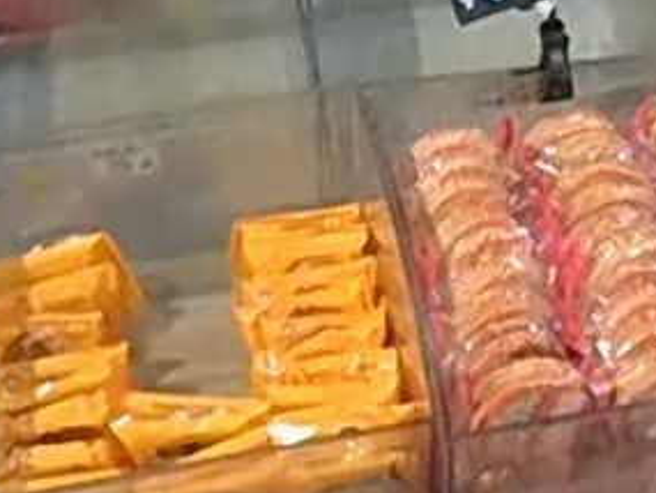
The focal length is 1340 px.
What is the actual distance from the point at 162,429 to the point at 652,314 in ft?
1.06

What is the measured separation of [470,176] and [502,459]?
7.76 inches

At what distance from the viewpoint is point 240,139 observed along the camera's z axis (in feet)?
3.58

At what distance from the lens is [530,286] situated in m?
0.85

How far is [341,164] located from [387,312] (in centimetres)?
12.7

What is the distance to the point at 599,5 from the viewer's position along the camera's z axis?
3.986 feet

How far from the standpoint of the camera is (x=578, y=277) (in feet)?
2.82

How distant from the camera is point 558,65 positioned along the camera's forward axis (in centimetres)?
91.8

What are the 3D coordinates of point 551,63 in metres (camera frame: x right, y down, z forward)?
(0.155, -0.127, 0.920)

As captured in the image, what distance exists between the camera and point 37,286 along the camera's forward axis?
95.0 cm

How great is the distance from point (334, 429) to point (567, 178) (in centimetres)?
23.4

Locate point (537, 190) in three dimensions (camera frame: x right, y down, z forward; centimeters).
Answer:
(14.3, -3.8, 90.4)

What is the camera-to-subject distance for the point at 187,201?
3.631 ft

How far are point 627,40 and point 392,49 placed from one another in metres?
0.22

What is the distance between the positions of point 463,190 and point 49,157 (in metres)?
0.34

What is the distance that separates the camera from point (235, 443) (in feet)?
2.82

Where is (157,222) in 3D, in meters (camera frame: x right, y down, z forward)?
(-0.139, -0.019, 1.107)

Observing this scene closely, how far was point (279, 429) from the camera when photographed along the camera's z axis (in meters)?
0.86
